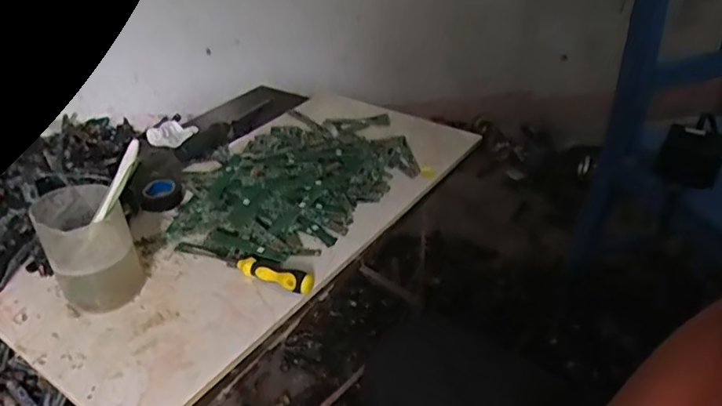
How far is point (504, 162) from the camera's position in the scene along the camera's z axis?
131.4 cm

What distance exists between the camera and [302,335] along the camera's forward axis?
1027 mm

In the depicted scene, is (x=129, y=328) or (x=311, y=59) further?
(x=311, y=59)

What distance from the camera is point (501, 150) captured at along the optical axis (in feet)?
4.220

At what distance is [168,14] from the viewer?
134.5cm

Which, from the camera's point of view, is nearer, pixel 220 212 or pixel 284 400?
pixel 220 212

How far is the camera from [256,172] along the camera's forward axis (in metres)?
0.670

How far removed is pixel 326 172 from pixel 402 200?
0.318 ft

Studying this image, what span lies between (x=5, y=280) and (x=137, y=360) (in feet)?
0.581

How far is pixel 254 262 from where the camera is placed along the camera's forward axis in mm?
561

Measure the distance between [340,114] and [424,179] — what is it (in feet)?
0.692

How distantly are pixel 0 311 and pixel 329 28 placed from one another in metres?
1.059

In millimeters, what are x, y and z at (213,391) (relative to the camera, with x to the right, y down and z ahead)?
(-123, 158, 470)

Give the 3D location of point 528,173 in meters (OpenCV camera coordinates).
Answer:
(0.379, -0.067, 1.271)

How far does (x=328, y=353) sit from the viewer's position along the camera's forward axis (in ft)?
3.293

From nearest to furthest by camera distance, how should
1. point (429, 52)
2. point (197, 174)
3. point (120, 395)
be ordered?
point (120, 395) → point (197, 174) → point (429, 52)

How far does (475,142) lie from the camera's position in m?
0.724

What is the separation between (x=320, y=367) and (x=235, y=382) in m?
0.513

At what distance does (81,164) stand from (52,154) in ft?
2.772

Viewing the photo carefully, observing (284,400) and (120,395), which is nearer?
(120,395)

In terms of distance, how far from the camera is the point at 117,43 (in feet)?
4.531

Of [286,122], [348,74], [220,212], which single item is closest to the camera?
[220,212]

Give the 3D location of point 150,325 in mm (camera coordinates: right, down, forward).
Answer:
(-193, 113, 515)
